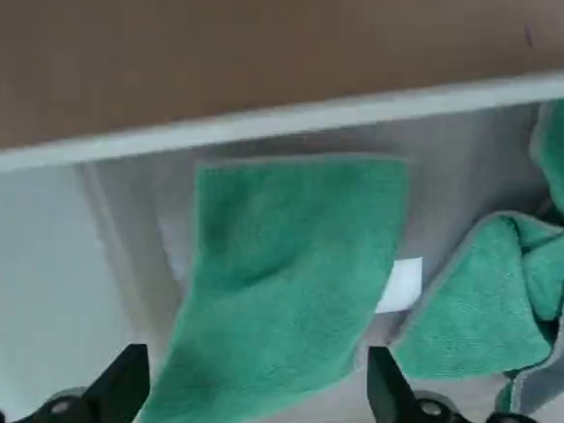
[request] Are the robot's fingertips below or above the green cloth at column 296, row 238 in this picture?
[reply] below
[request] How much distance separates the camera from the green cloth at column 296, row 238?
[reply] about 18.8 cm
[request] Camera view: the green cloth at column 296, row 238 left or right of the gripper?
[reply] right
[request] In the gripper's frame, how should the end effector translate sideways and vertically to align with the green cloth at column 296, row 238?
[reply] right 1.6 cm, then up 4.2 cm
